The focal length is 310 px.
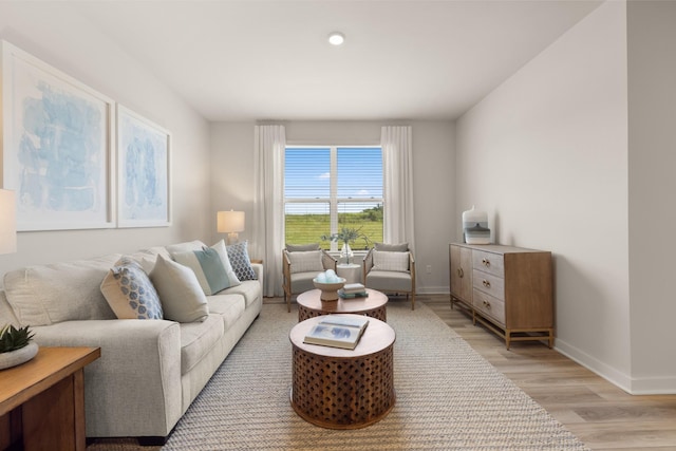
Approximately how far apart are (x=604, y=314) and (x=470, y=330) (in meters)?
1.21

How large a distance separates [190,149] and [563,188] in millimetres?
4163

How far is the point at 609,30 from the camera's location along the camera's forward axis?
218cm

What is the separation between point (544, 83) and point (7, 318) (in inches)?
163

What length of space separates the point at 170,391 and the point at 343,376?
88 cm

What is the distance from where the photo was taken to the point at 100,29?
243 cm

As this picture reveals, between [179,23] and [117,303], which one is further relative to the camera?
[179,23]

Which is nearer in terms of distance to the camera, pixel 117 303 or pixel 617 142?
pixel 117 303

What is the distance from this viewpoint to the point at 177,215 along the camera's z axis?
148 inches

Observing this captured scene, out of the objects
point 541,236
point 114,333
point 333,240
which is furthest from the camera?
point 333,240

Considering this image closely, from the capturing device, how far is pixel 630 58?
6.74ft

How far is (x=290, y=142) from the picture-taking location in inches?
187

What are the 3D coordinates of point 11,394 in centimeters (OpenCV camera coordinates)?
(-113, 59, 109)

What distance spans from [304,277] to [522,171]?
2.76m

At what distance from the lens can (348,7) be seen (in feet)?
7.36

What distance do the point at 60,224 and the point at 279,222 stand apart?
9.26 ft

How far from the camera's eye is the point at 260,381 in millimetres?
2213

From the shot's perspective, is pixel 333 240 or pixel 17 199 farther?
pixel 333 240

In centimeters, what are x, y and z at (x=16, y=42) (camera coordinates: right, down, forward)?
(-185, -105, 180)

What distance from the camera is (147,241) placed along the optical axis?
3.11 m

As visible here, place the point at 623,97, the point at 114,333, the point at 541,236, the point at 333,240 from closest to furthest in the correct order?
the point at 114,333, the point at 623,97, the point at 541,236, the point at 333,240

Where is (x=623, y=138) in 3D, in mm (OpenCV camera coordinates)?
(1894, -574, 2078)

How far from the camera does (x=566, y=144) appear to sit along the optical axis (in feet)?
8.49
